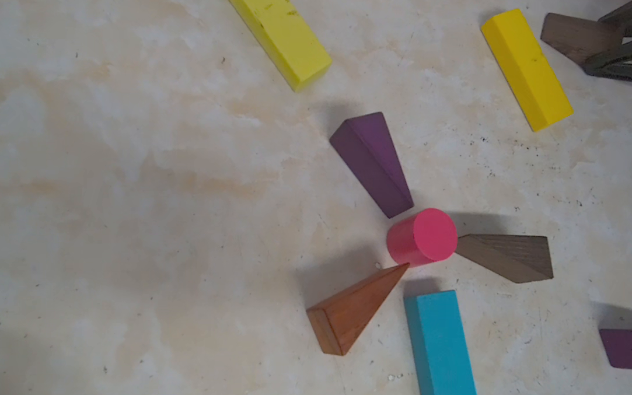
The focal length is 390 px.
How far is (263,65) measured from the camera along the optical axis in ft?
0.863

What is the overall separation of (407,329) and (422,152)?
0.378 feet

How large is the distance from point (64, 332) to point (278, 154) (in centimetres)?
15.2

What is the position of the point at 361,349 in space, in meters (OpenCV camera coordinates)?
(0.026, 0.086, 0.236)

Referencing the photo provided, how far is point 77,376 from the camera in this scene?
177mm

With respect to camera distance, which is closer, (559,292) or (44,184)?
(44,184)

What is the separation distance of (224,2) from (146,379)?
22.5 cm

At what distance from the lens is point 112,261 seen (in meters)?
0.197

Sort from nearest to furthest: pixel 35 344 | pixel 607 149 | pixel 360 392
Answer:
1. pixel 35 344
2. pixel 360 392
3. pixel 607 149

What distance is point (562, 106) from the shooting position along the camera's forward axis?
1.086 feet

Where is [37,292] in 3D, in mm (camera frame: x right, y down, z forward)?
(-142, 45, 180)

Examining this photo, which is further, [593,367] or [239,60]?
[593,367]

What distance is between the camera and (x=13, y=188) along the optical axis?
0.188 meters

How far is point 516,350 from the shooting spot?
0.907 feet

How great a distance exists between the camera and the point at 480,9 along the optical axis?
1.147 ft

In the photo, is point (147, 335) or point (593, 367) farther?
point (593, 367)

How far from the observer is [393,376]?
239 millimetres

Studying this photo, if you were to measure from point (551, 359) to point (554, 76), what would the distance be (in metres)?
0.198

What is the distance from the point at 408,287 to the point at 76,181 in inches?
8.20

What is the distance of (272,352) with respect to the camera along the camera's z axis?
21.6 cm

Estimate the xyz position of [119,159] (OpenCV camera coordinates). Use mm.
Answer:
(-112, -20, 212)

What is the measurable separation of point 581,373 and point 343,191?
0.204 m

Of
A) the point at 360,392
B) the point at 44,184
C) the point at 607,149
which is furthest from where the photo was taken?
the point at 607,149
